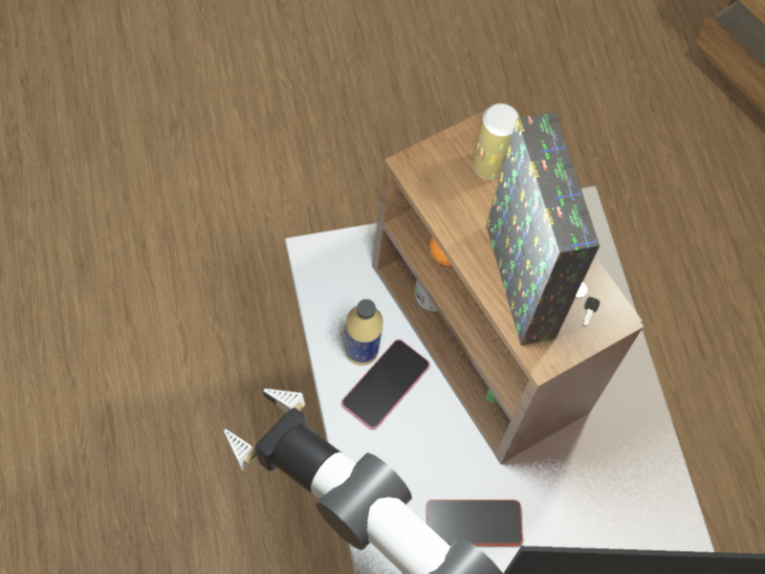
Roughly how far is the phone at 385,384 from the can at 493,140 in the actual scene?
53cm
Could you estimate how far the phone at 385,384 is from the camera?
218cm
Work out how far the can at 493,140 is from the camera's viewpoint.
184cm
How far into the scene is the box at 540,229, counting from the camera?
162cm
Give me the depth of pixel 491,372.
200cm
Pixel 734,507 or pixel 631,83: which one is farther away from the camera?
pixel 631,83
